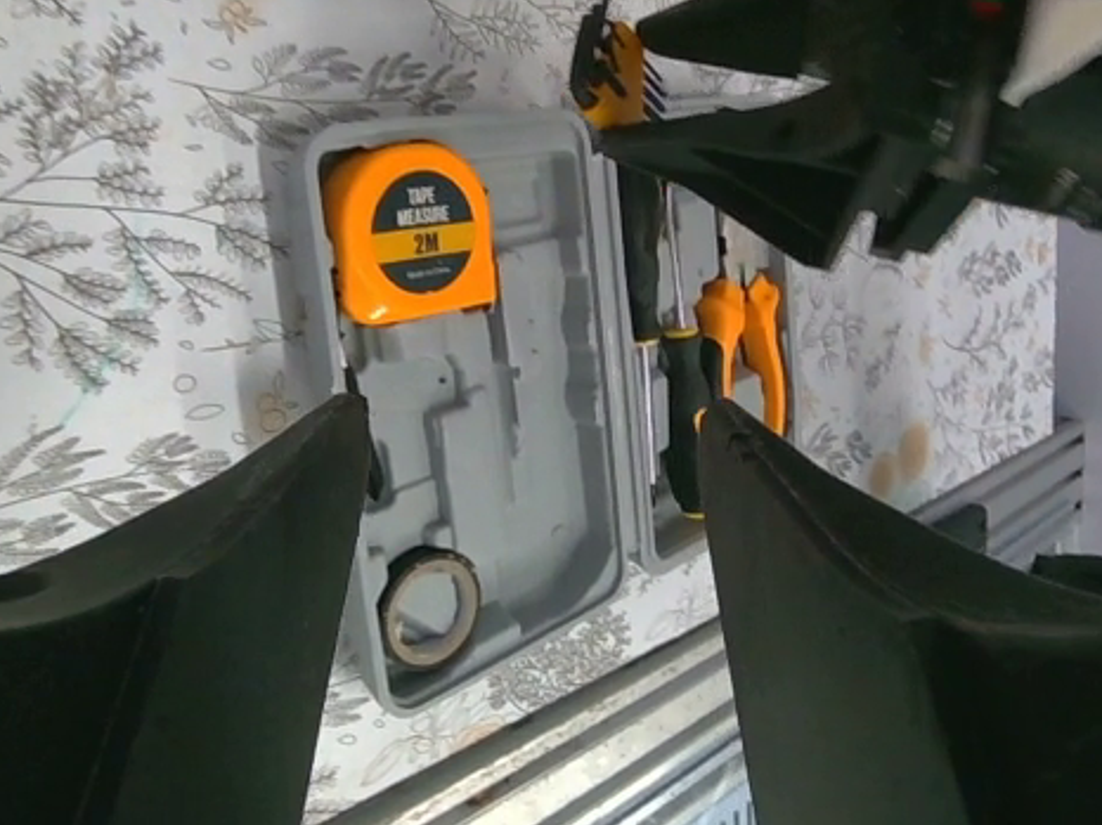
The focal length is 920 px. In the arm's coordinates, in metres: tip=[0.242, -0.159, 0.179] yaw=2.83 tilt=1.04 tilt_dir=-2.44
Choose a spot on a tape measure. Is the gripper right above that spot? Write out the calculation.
Tape measure: pixel (407, 204)
Going straight down, the gripper lands at: (157, 332)
Error right in the picture: about 0.070 m
Error up in the picture: about 0.039 m
Picture right, in the arm's axes = (cos(yaw), sin(yaw)) = (cos(2.83), sin(2.83)) = (-0.952, 0.307)
Picture up, in the arm's axes = (-sin(yaw), cos(yaw)) = (-0.307, -0.952)
Move = error right * picture right + error up * picture up = 0.070 * (-0.952, 0.307) + 0.039 * (-0.307, -0.952) = (-0.079, -0.016) m
Goal = tip + move = (0.242, -0.159) + (-0.079, -0.016) = (0.163, -0.175) m
Distance to move = sqrt((-0.079)^2 + (-0.016)^2) = 0.081 m
Lined up (within 0.02 m)? 0.081 >= 0.02, so no
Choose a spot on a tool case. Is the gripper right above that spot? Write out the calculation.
Tool case: pixel (516, 464)
Going straight down, the gripper lands at: (157, 332)
Error right in the picture: about 0.125 m
Error up in the picture: about -0.056 m
Picture right, in the arm's axes = (cos(yaw), sin(yaw)) = (cos(2.83), sin(2.83)) = (-0.952, 0.307)
Picture up, in the arm's axes = (-sin(yaw), cos(yaw)) = (-0.307, -0.952)
Move = error right * picture right + error up * picture up = 0.125 * (-0.952, 0.307) + (-0.056) * (-0.307, -0.952) = (-0.102, 0.092) m
Goal = tip + move = (0.242, -0.159) + (-0.102, 0.092) = (0.140, -0.067) m
Distance to move = sqrt((-0.102)^2 + 0.092^2) = 0.137 m
Lined up (within 0.02 m)? 0.137 >= 0.02, so no
